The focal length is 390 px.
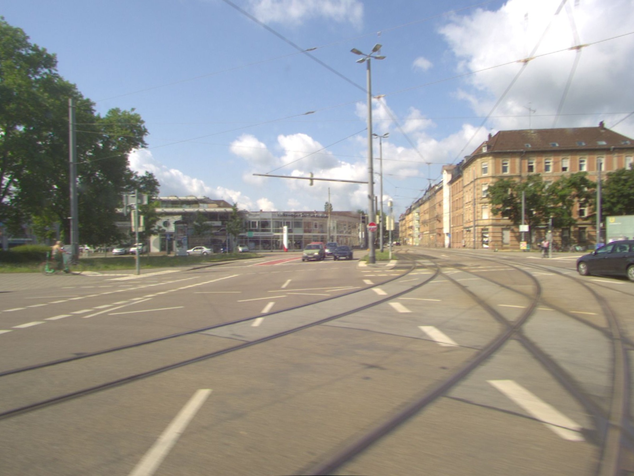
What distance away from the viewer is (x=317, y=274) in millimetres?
17710

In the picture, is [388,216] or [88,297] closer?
[88,297]

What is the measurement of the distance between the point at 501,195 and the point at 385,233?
30.1 m

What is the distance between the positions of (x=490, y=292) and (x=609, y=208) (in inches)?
2130

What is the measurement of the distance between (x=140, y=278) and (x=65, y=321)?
467 inches

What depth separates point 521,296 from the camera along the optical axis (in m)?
10.4

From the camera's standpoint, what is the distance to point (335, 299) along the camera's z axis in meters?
10.1

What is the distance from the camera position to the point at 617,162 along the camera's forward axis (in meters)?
61.0

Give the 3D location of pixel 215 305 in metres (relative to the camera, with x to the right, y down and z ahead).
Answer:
(-2.42, 1.56, 9.32)

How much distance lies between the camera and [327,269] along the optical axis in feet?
68.8

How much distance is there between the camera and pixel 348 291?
11.9 meters

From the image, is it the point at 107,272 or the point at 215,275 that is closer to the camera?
the point at 215,275

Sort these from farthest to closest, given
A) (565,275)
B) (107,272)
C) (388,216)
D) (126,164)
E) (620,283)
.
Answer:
(126,164), (388,216), (107,272), (565,275), (620,283)

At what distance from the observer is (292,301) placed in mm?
9964

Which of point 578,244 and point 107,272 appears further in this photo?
point 578,244

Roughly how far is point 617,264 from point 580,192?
52.7 m

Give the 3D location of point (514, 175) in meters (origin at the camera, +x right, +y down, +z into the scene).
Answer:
(32.06, -9.69, 62.99)

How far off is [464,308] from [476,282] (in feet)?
20.2

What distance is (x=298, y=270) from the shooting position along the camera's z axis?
68.5 feet

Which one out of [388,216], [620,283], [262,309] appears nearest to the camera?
[262,309]

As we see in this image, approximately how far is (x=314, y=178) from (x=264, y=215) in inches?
1904

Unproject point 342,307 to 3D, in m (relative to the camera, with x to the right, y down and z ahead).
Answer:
(0.60, 1.57, 9.11)

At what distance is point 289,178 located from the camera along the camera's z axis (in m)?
27.2
